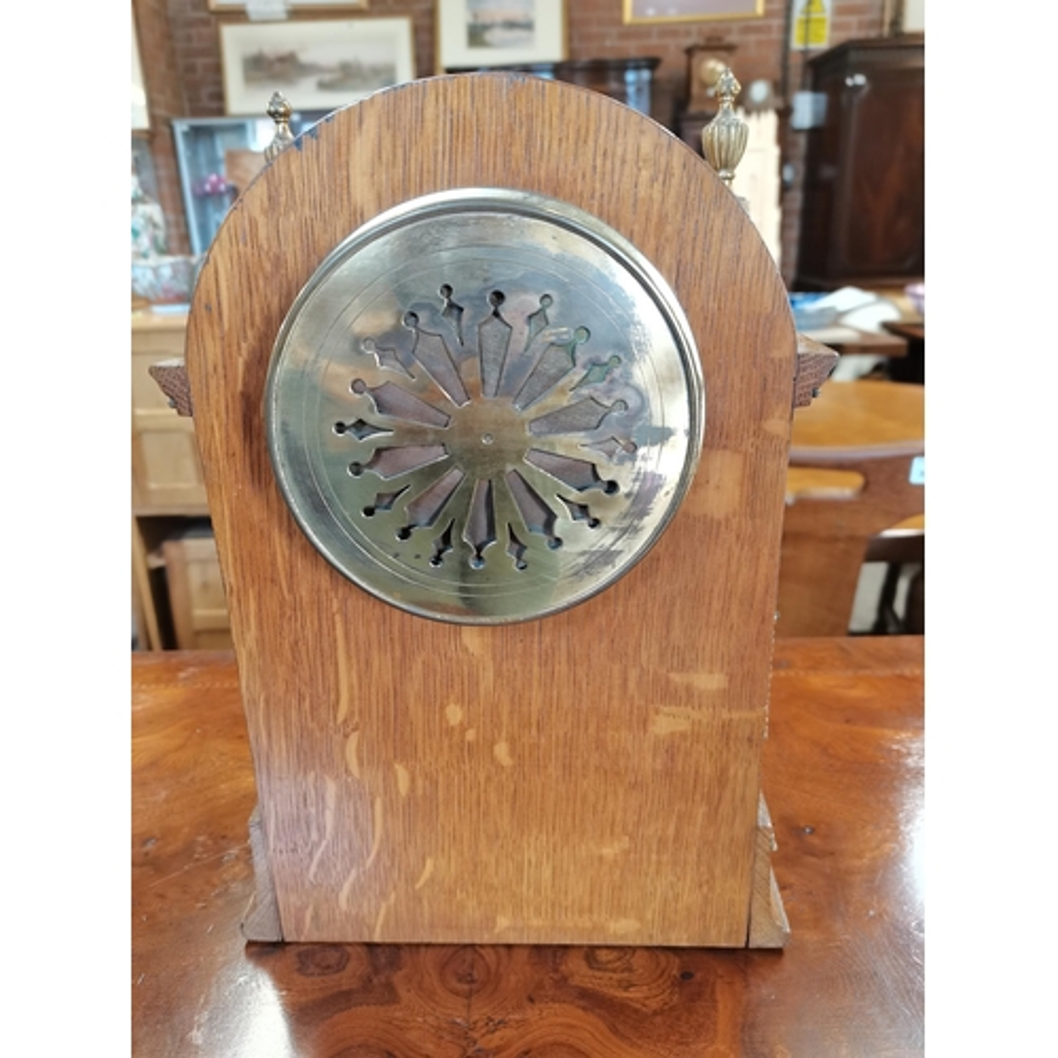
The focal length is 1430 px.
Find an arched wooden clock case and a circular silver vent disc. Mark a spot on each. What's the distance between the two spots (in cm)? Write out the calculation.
Arched wooden clock case: pixel (498, 519), depth ≈ 57.4 cm
Circular silver vent disc: pixel (483, 405), depth ≈ 56.4 cm
Offset in the image plane ≈ 4.5 cm
Depth offset = 57.4 − 56.4 = 1.0 cm
Distance = √(offset in the image plane² + depth offset²) = √(4.5² + 1.0²) = 4.6 cm
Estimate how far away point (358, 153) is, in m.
0.555
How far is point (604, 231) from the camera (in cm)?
55.0
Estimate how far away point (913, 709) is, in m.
0.735
